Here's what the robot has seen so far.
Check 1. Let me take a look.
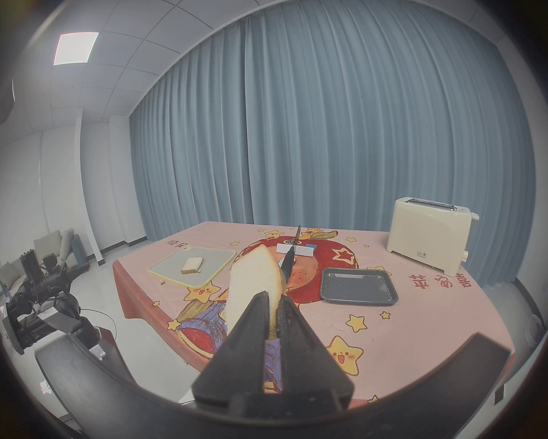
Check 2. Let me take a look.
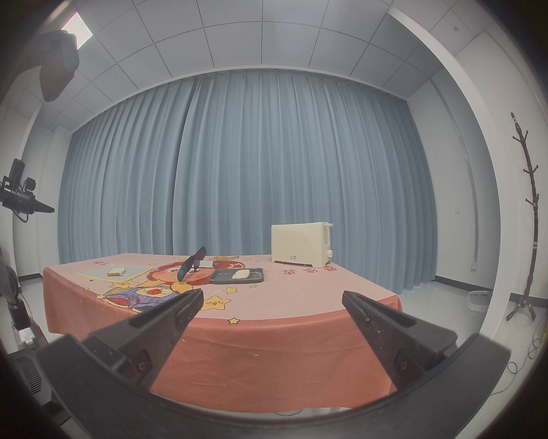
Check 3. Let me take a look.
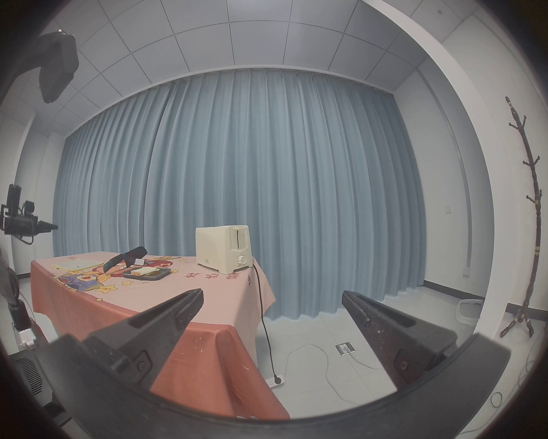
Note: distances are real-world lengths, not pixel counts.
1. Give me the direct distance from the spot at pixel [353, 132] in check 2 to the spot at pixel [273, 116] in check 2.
895 millimeters
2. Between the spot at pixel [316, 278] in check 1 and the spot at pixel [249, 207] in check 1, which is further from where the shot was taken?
The spot at pixel [249, 207] in check 1
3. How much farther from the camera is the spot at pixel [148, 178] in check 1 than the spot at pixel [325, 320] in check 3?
851 millimeters
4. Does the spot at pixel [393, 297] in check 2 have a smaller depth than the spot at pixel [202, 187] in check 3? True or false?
True
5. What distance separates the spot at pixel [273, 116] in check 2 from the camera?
1349 millimeters
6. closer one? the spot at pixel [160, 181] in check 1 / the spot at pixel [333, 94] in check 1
The spot at pixel [333, 94] in check 1
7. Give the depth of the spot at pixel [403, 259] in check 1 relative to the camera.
340 millimeters
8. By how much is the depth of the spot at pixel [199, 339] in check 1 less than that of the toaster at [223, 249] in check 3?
280 millimeters
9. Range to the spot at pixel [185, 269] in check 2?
371 millimeters
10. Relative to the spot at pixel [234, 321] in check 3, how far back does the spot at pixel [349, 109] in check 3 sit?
1163 millimeters
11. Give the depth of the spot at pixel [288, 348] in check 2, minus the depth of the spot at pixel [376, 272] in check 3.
-1156 millimeters
